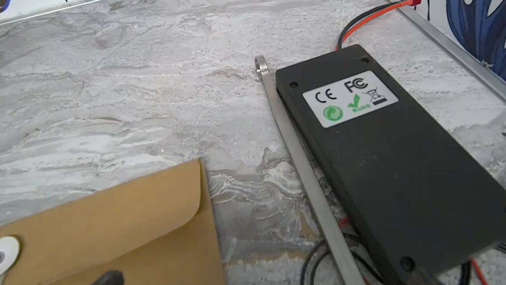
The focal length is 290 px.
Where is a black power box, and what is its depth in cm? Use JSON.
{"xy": [428, 209], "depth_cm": 14.1}
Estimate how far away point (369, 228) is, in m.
0.138
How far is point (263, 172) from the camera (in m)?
0.188
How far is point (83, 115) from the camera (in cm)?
23.4
